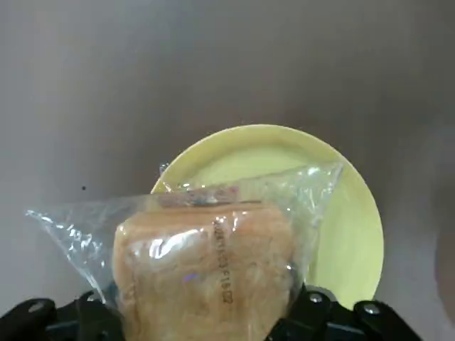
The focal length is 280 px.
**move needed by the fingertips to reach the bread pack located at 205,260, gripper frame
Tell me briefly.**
0.1 centimeters to the left, 1.9 centimeters up and 3.7 centimeters back, relative to the hand.

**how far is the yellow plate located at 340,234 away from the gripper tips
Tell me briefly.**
Around 11.9 centimeters to the yellow plate located at 340,234.

